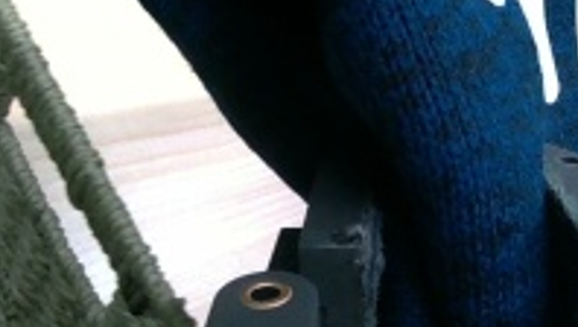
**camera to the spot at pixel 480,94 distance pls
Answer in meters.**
About 0.079 meters.

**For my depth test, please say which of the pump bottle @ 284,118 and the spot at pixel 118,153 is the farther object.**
I don't see any pump bottle in this image.

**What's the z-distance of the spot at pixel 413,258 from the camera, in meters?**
Depth: 0.088 meters.

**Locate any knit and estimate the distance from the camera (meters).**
477,167, 0.079 meters

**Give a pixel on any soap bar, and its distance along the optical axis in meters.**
No soap bar in view, so I can't say.

